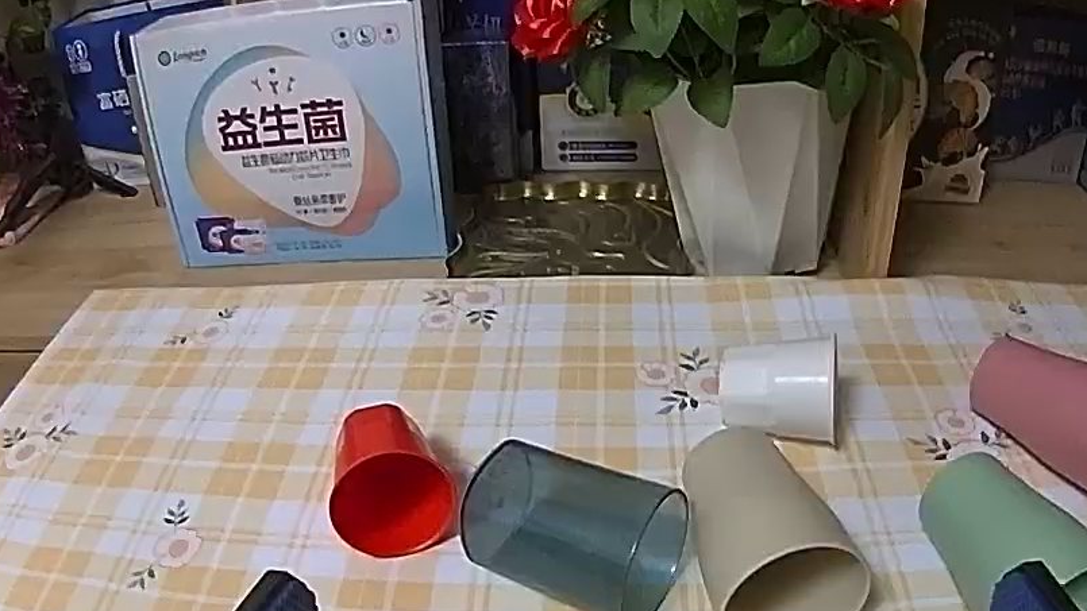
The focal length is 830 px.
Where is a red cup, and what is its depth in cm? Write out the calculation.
Pixel: (396, 499)
Edges: (392, 405), (392, 556)
Apparent span = 556 - 405 = 151 px
Real span ~ 8.1 cm
Depth = focal length * real span / apparent span = 830 * 8.1 / 151 = 44.5 cm
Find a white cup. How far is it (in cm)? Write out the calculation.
Pixel: (778, 390)
Edges: (719, 389), (835, 389)
Apparent span = 835 - 719 = 116 px
Real span ~ 6.6 cm
Depth = focal length * real span / apparent span = 830 * 6.6 / 116 = 47.2 cm
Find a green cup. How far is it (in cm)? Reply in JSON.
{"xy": [989, 524], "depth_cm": 36.1}
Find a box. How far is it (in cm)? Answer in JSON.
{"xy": [290, 128], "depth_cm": 64.7}
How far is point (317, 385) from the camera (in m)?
0.527
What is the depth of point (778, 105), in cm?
56.6
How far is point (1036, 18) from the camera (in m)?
0.790
